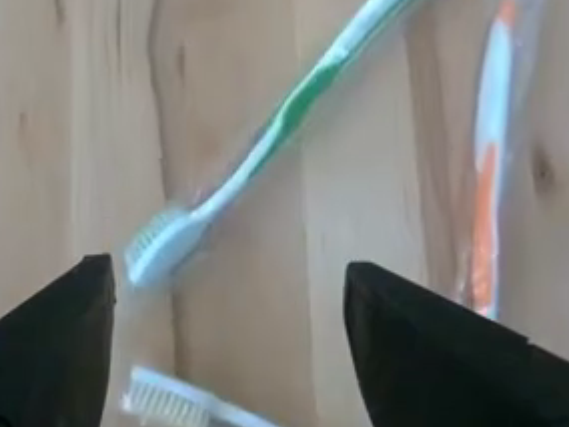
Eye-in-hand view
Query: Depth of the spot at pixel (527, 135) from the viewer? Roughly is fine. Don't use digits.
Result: ten inches
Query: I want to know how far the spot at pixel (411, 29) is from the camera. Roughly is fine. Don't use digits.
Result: ten inches
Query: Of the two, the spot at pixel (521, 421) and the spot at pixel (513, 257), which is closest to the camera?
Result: the spot at pixel (521, 421)
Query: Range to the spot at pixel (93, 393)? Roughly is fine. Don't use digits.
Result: four inches
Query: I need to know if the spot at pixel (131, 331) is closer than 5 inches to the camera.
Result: no
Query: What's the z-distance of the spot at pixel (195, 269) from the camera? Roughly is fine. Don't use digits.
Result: nine inches
